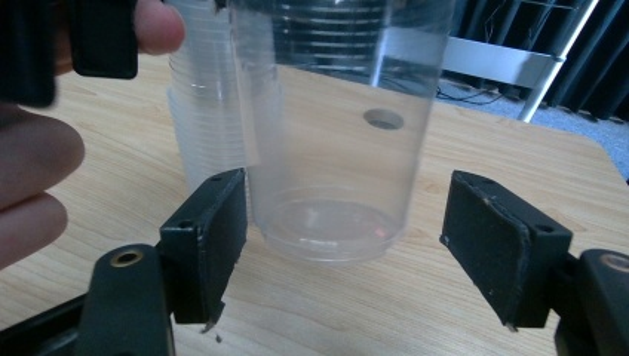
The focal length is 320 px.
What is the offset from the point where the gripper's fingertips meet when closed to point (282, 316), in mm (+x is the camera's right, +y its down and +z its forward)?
(-27, 75, 75)

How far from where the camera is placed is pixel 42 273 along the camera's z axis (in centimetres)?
19.3

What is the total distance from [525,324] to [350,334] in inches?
4.97

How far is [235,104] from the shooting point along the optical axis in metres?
0.178

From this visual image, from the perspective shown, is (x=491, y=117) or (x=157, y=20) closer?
(x=157, y=20)

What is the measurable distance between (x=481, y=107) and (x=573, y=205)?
5.645ft

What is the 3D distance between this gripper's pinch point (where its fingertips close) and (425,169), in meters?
0.222

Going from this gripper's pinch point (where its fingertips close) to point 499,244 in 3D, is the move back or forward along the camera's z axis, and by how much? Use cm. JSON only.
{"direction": "back", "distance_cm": 3.5}

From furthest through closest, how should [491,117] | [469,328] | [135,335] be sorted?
[491,117] > [469,328] > [135,335]

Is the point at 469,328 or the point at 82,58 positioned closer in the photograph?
the point at 82,58

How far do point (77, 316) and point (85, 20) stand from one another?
82 millimetres

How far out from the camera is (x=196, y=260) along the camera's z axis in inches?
2.67

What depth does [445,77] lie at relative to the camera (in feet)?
6.711

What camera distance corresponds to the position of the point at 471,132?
375 mm

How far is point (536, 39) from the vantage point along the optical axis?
168.2cm

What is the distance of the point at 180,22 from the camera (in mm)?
103

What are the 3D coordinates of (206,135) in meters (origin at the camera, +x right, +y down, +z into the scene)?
(-0.062, -0.024, 0.186)

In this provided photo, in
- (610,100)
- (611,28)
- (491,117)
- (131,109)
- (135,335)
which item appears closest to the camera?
(135,335)

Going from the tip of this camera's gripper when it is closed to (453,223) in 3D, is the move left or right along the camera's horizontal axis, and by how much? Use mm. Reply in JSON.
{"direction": "right", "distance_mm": 35}

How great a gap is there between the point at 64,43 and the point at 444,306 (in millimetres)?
224

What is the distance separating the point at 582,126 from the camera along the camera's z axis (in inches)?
68.89

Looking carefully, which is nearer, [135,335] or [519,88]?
[135,335]

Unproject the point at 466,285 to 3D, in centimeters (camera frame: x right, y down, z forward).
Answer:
(10.2, 7.2, 21.4)

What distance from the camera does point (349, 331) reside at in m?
0.184

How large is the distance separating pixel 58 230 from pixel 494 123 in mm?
434

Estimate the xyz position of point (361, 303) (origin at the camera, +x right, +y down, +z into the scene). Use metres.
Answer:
(0.029, 0.078, 0.198)

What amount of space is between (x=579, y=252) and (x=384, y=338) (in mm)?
178
